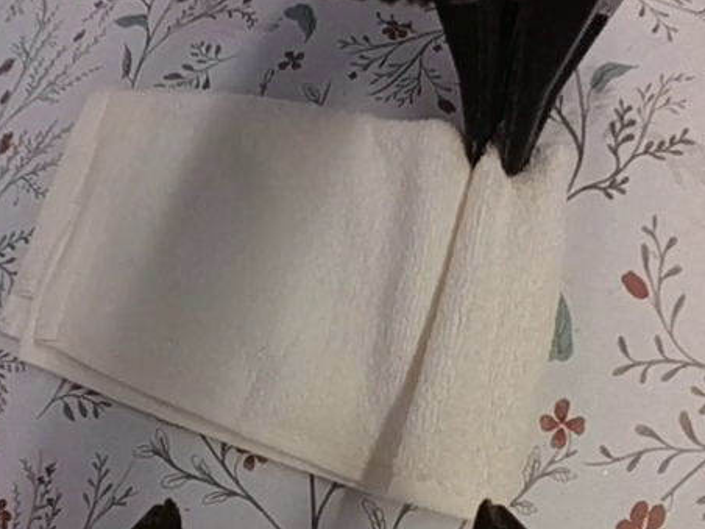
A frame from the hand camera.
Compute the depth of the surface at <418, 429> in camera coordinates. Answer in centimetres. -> I'd estimate 14.4 cm.
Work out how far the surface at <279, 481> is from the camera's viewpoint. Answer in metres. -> Roughly 0.168 m.
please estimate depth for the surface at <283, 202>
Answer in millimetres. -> The camera is 191 mm from the surface at <283, 202>.
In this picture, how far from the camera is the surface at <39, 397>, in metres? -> Roughly 0.196 m.
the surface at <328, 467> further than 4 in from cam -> Yes.
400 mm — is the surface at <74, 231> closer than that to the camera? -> Yes.
